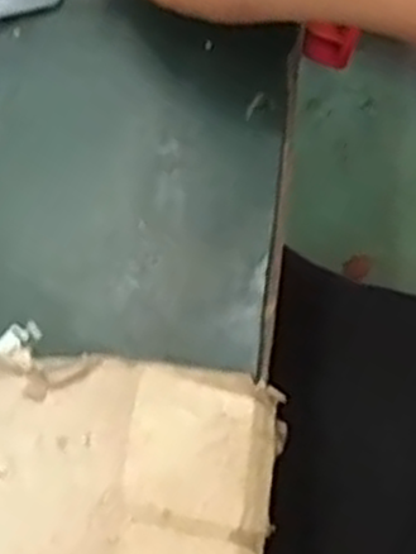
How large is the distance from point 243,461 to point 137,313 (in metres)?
0.077

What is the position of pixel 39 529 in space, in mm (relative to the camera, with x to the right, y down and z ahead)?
(-62, 93, 356)

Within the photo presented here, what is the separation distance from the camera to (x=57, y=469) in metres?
0.366

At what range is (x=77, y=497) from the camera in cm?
36.2

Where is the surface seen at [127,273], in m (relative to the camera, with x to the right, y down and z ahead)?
(-0.034, -0.001, 0.409)

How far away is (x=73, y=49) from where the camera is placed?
447mm

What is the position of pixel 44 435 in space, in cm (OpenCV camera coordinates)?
(-6.3, 6.1, 37.2)

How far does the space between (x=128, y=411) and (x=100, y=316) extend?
0.047m

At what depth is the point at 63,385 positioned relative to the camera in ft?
1.240

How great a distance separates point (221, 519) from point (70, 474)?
0.194 ft

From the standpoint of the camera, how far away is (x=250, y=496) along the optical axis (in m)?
0.366

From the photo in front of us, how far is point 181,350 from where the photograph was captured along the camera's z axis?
39.7 cm

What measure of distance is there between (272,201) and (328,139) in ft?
2.897

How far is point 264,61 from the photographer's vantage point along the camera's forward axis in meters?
0.450

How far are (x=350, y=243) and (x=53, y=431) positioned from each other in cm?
92.9

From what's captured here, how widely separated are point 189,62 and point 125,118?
0.144 ft

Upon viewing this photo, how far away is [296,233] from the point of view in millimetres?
1269

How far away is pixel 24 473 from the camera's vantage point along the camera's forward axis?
1.198ft
